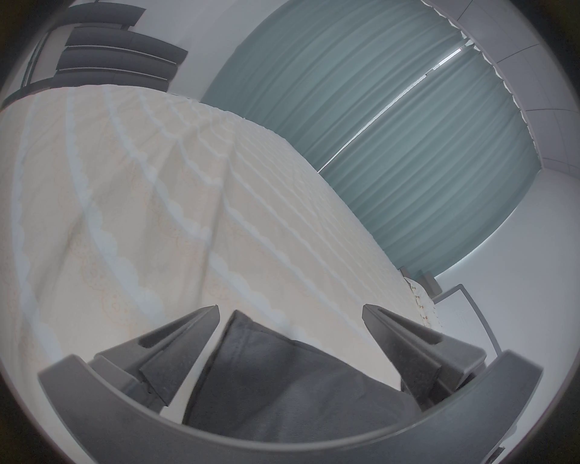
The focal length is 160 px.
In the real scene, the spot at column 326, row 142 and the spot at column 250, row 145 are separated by 107.7 centimeters, point to point.
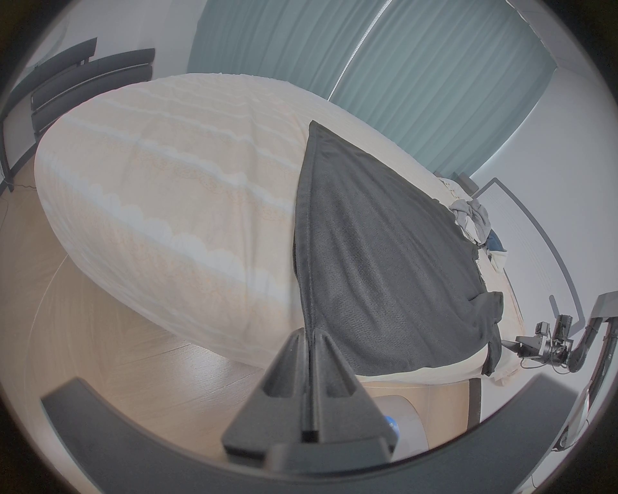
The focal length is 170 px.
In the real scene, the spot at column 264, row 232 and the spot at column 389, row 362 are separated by 15.0 centimeters, point to point.
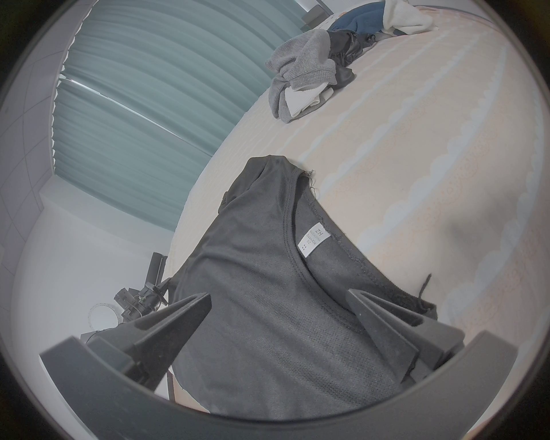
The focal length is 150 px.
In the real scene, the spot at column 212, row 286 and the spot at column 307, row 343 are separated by 20.9 centimeters, point to point.
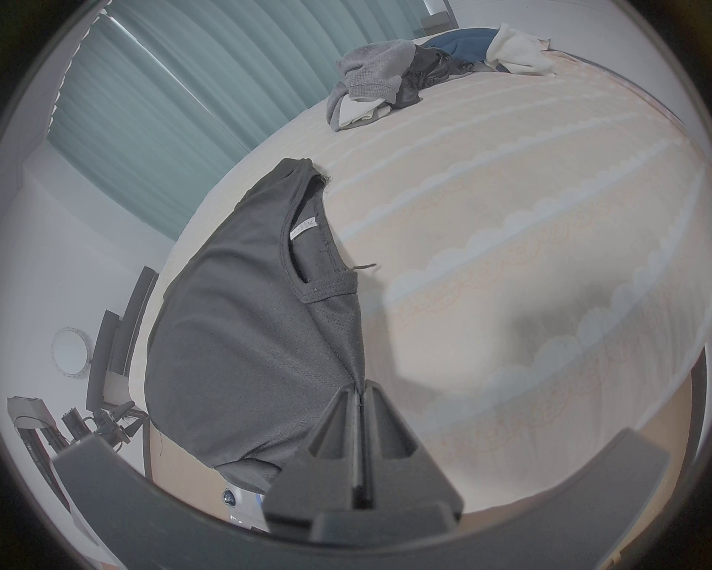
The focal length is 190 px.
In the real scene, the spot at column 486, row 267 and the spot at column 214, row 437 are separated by 25.2 centimeters, point to point.
